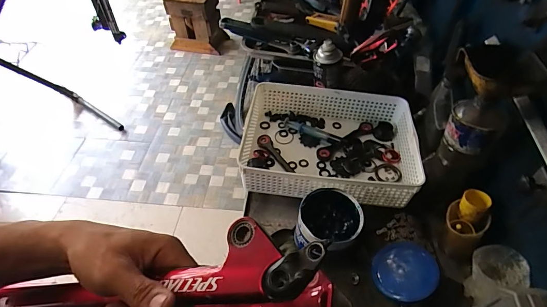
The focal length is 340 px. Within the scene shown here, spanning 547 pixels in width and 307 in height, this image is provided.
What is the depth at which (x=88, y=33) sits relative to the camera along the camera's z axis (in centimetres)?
241.7

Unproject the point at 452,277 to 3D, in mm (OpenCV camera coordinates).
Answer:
(294, 203, 560)

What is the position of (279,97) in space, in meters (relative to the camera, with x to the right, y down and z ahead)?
(0.014, -0.127, 0.767)

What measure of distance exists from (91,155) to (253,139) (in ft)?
5.00

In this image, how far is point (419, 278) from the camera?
1.716ft

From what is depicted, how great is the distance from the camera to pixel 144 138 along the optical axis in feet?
6.56

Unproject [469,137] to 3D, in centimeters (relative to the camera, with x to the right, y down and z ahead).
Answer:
(28.4, -2.3, 49.2)

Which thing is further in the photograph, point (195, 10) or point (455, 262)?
point (195, 10)

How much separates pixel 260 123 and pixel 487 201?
0.46 meters

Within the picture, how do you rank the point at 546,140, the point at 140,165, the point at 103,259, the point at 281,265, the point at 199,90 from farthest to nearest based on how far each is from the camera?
the point at 199,90 → the point at 140,165 → the point at 546,140 → the point at 103,259 → the point at 281,265

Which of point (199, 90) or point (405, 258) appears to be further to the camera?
point (199, 90)

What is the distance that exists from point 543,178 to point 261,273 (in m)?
0.36

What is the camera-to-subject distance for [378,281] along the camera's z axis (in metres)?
0.55

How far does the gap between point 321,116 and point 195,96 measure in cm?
161.6

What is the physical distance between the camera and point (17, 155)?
1.82m

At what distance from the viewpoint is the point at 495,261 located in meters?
0.53

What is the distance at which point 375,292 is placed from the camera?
0.56 m

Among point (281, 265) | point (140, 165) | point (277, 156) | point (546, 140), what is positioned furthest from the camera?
point (140, 165)

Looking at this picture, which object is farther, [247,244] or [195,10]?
[195,10]

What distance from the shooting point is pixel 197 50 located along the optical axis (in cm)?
254.4

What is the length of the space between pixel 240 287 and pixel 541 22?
512 mm

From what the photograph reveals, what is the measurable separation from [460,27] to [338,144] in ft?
1.12

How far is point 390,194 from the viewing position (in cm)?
59.6
